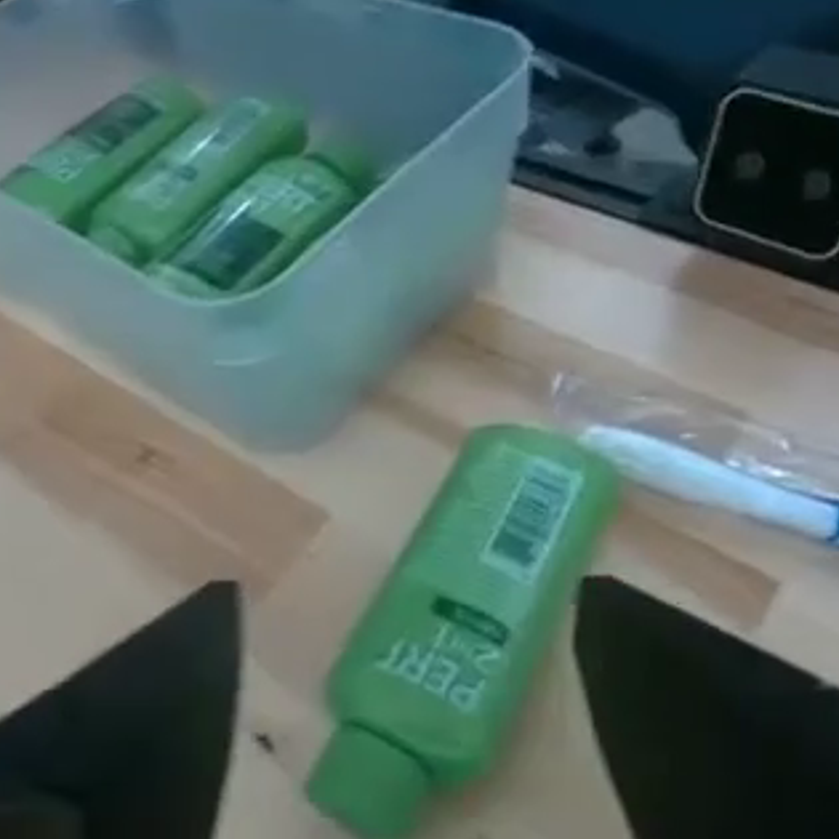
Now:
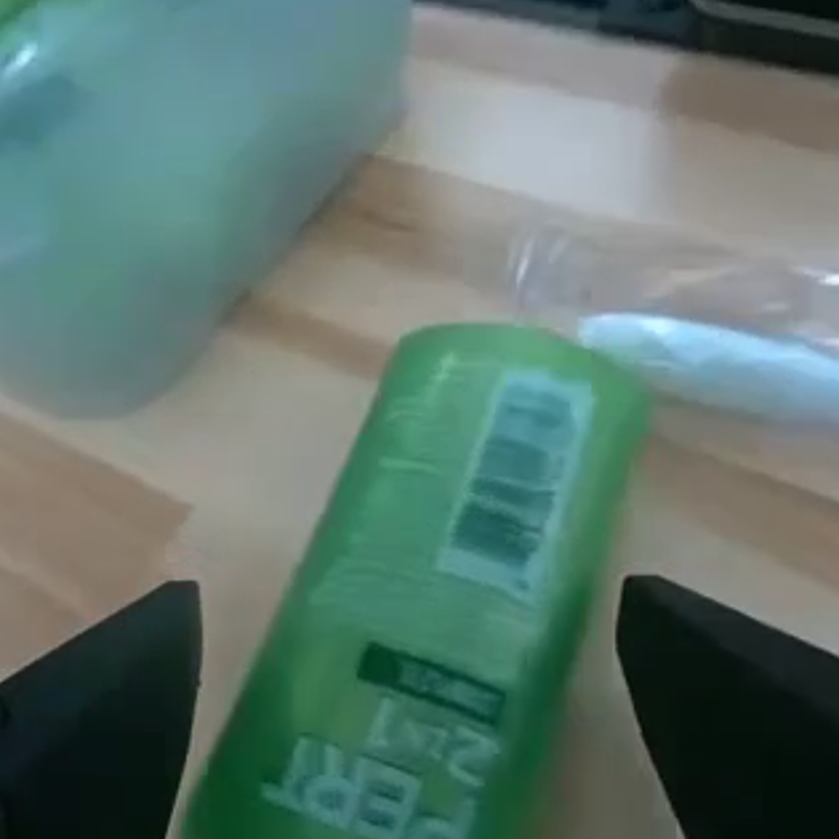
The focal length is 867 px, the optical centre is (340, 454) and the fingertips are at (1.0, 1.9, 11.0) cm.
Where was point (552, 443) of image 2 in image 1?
[554, 502]
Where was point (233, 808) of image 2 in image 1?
[356, 670]
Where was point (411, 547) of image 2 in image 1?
[467, 548]
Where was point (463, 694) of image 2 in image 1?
[487, 627]
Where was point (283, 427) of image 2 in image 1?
[394, 473]
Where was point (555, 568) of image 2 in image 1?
[545, 570]
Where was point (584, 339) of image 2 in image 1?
[582, 441]
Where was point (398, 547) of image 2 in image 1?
[460, 547]
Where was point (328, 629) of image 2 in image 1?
[415, 586]
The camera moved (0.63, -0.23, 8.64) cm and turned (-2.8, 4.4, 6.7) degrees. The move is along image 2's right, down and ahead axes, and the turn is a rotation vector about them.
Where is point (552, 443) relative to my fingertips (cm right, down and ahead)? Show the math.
Same point in image 1: (554, 502)
Lens distortion: small
Corrected for the turn = (554, 502) rotated by (2.8, -4.4, -6.7) degrees = (486, 438)
Shift in x = 486 − 552 = -66 px
Pixels from centre = 486 − 340 = 146 px
Depth = (focal length × move right − pixels from centre × move ahead) / shift = (867 × 0.63 − 146 × 8.64) / (-66) = (546.21 − 1261.44) / (-66) = -715.23 / (-66) = 10.8 cm
Right of the camera = (x − centre x) × depth / focal length = (552 − 340) × 10.8 / 867 = 2.6 cm
Down from the camera = (y − centre y) × depth / focal length = (443 − 454) × 10.8 / 867 = -0.1 cm
From the fingertips = (right, down, depth) − fingertips = (2.6, -0.1, 10.8) − (1.0, 1.9, 11.0) = (1.6, -2.0, -0.2) cm
Would closing now pinch that exact spot? no
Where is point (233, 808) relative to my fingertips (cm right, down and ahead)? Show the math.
Same point in image 1: (356, 670)
Lens distortion: small
Corrected for the turn = (356, 670) rotated by (2.8, -4.4, -6.7) degrees = (312, 626)
Shift in y = 626 − 808 = -182 px
Pixels from centre = 626 − 454 = 172 px
Depth = (focal length × move down − pixels from centre × move ahead) / shift = (867 × (-0.23) − 172 × 8.64) / (-182) = (-199.41 − 1486.08) / (-182) = -1685.49 / (-182) = 9.3 cm
Right of the camera = (x − centre x) × depth / focal length = (233 − 340) × 9.3 / 867 = -1.1 cm
Down from the camera = (y − centre y) × depth / focal length = (808 − 454) × 9.3 / 867 = 3.8 cm
From the fingertips = (right, down, depth) − fingertips = (-1.1, 3.8, 9.3) − (1.0, 1.9, 11.0) = (-2.1, 1.9, -1.7) cm
Would closing now pinch that exact spot? maybe
